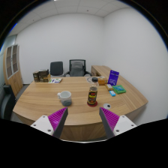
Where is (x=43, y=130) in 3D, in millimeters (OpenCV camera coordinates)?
(-51, 59, 51)

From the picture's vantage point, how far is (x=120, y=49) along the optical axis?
110.5cm

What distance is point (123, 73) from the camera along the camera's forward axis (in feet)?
3.802

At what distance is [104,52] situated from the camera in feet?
6.094

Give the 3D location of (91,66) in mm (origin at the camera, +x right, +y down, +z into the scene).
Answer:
(200, -445, 1720)

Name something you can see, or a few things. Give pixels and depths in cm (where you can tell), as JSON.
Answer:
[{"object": "wooden table", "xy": [45, 101], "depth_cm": 50.2}, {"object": "small gray cup", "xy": [65, 98]}, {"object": "brown bottle", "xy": [93, 95], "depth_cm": 47.0}]

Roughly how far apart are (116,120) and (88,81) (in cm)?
82.2

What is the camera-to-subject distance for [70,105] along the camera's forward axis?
50.6 centimetres

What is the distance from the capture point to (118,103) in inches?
21.45

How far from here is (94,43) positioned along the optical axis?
173.5cm

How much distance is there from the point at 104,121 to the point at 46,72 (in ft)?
2.828

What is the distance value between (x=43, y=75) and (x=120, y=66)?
4.665 feet

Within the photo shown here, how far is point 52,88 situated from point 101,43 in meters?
1.925

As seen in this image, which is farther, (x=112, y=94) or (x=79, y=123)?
(x=112, y=94)

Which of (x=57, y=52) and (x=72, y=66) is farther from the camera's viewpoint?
(x=57, y=52)

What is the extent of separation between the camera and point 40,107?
43.3 centimetres

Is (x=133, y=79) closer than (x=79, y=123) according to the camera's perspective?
No

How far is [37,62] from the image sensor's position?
1663 millimetres
